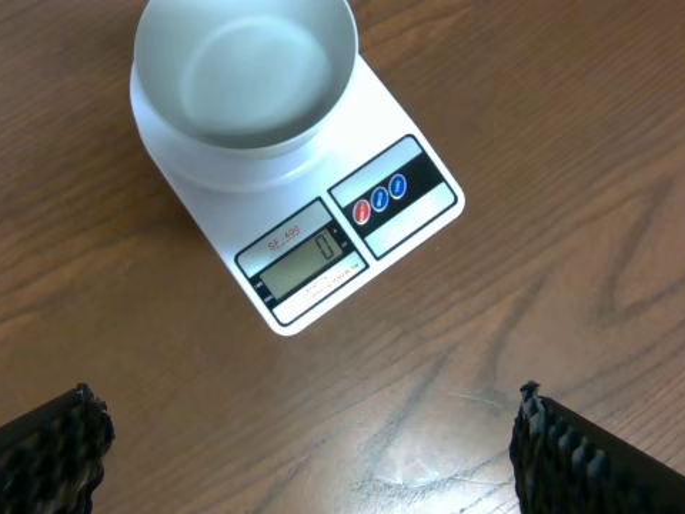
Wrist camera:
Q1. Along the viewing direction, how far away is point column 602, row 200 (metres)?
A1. 0.326 metres.

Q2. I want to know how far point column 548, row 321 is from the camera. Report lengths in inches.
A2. About 12.3 inches.

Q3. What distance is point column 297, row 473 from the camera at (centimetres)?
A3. Somewhere near 29.0 centimetres.

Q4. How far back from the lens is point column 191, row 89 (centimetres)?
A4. Roughly 27.9 centimetres.

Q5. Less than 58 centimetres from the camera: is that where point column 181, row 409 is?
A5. Yep.

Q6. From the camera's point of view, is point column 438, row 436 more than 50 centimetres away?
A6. Nope.

